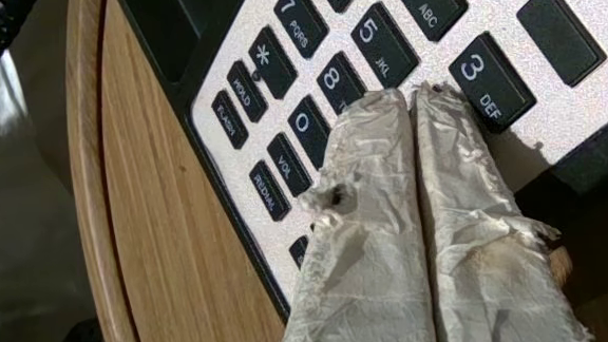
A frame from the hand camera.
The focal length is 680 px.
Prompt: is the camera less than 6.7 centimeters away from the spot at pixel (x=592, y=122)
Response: no

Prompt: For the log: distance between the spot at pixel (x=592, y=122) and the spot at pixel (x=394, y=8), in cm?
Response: 4.3 centimeters

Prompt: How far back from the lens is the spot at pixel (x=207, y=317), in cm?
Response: 26.0 centimeters

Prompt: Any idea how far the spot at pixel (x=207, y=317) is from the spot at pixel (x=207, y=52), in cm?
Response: 12.0 centimeters

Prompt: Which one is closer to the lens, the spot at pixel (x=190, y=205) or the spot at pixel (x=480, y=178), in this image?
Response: the spot at pixel (x=480, y=178)

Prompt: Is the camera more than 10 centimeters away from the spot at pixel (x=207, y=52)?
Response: yes

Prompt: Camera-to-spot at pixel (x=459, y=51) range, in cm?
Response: 11.5 centimeters

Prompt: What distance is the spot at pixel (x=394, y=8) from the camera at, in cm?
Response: 12.5 centimeters

